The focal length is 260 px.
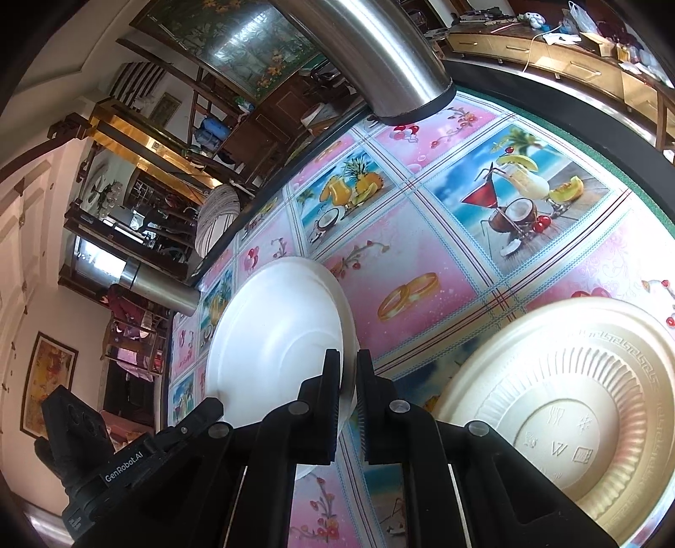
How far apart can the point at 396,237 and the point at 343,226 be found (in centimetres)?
7.3

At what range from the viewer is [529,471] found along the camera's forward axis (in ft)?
0.145

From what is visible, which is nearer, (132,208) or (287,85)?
(287,85)

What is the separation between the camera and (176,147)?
2281mm

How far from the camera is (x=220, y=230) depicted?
1262 millimetres

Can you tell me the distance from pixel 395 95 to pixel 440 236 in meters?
0.210

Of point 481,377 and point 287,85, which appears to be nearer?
point 481,377

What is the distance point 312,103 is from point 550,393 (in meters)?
3.073

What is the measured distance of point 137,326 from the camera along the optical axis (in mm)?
2077

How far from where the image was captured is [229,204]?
1.382 metres

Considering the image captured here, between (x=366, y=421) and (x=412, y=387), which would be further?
(x=412, y=387)

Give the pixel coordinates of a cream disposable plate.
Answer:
(561,422)

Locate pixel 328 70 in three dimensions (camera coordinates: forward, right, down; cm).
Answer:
(114.6, -9.6, -132.2)

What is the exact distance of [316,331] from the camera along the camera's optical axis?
0.648ft

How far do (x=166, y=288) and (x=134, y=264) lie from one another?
0.089m

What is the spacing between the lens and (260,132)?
2361 millimetres

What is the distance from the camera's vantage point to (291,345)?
21.0 cm

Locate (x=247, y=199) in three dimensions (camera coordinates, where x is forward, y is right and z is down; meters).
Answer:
(1.541, -0.630, -0.590)
